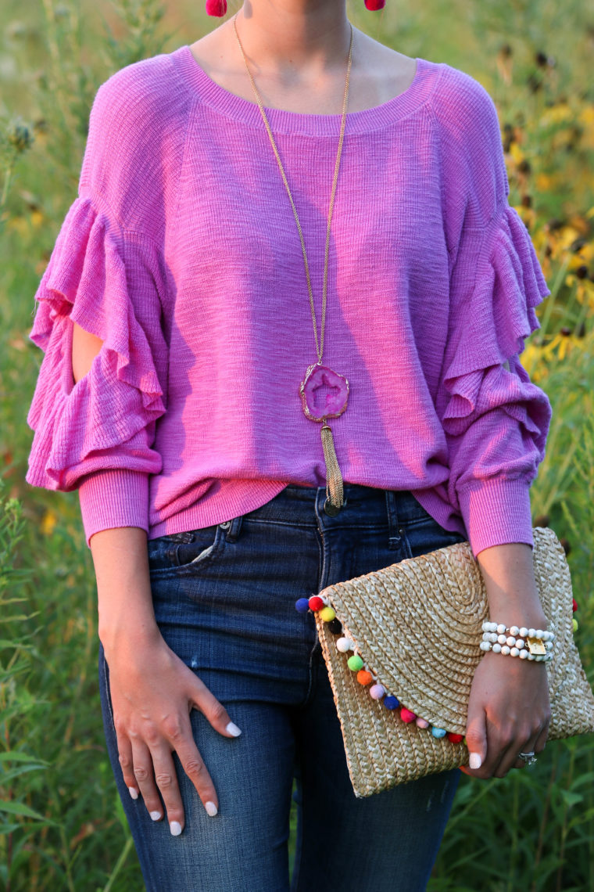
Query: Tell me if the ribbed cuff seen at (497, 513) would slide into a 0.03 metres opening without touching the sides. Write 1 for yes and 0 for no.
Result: 0
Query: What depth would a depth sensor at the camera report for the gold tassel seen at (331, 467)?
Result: 1.27 metres
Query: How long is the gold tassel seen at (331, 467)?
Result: 0.08 metres
